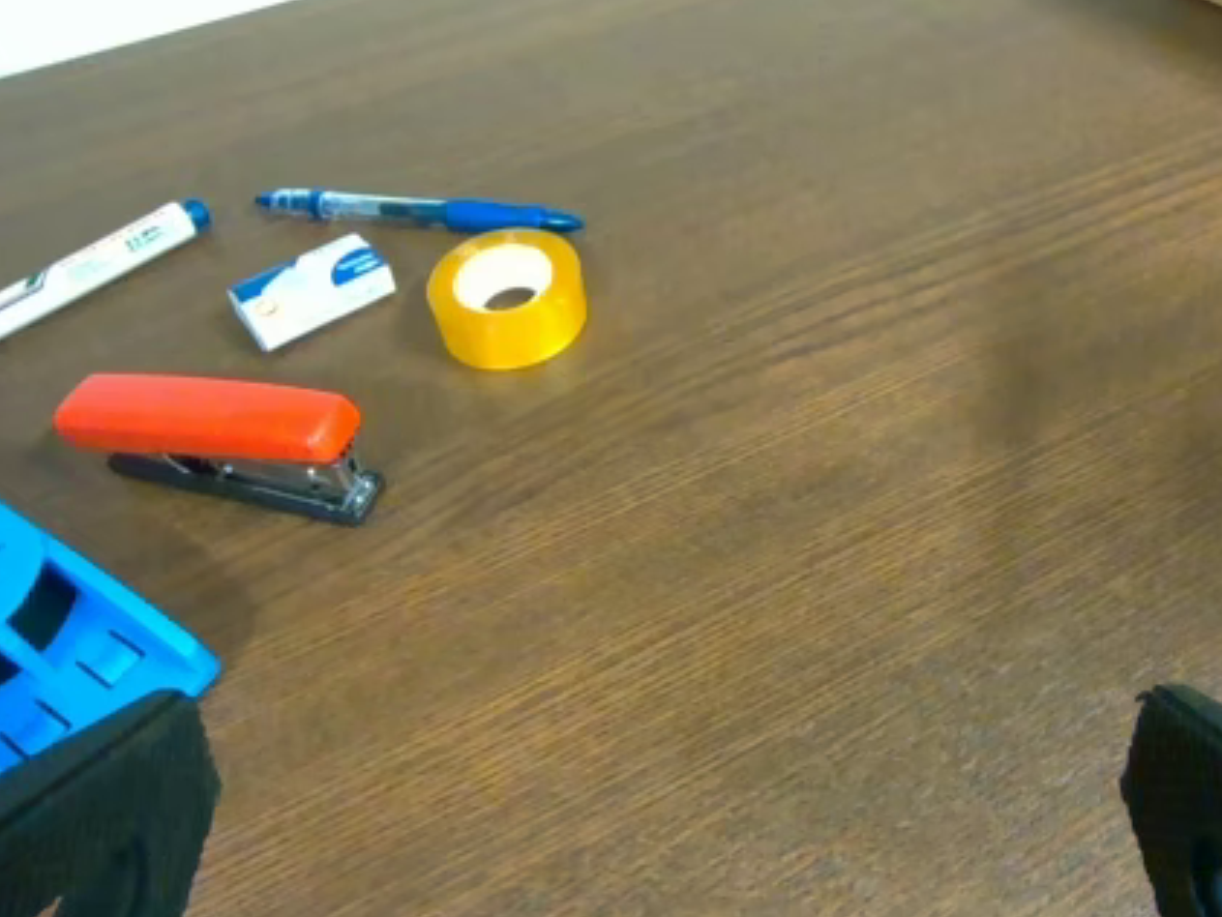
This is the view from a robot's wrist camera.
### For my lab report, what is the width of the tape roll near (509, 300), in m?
roughly 0.051 metres

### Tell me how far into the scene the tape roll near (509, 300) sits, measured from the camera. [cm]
roughly 32.8 centimetres

